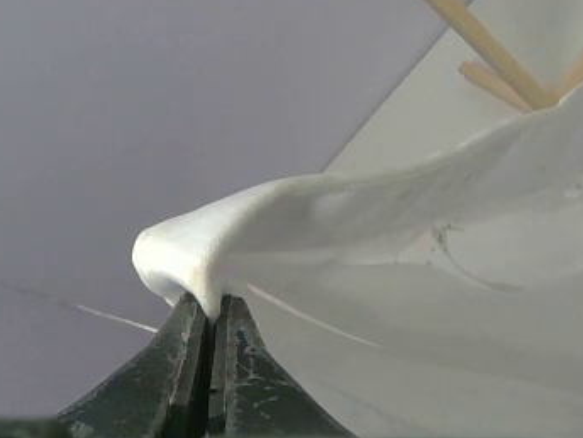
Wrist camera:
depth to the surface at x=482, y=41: 19.9 in
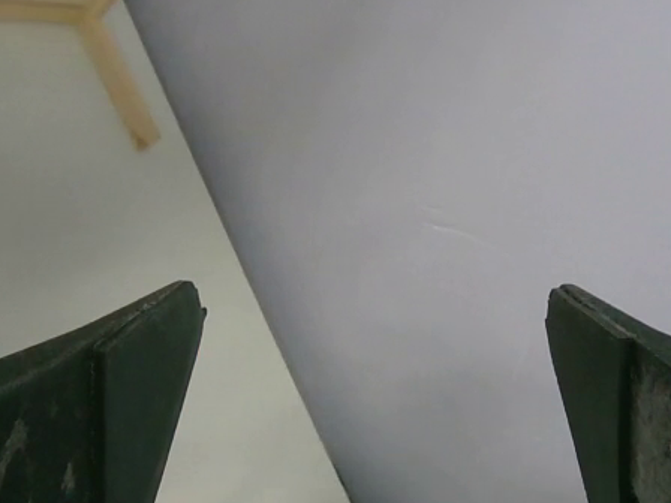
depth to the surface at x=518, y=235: 18.4 in
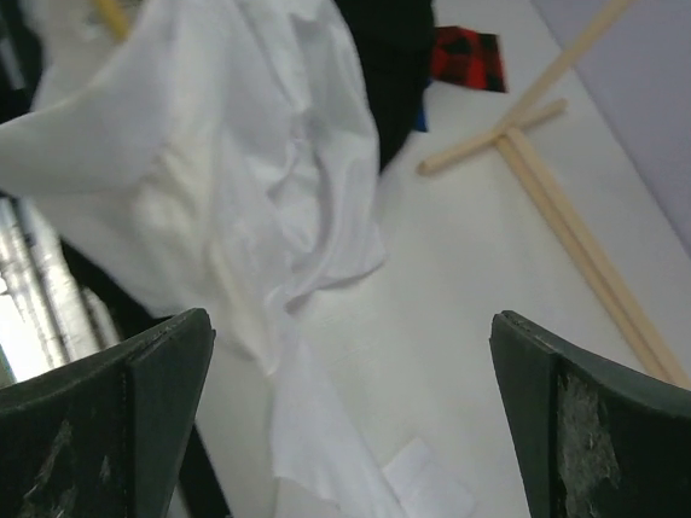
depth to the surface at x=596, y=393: 3.1 in
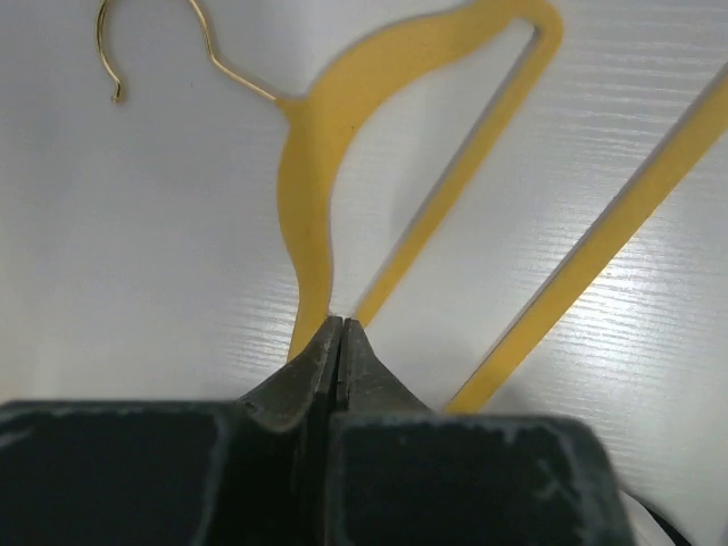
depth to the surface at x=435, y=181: 7.0 in
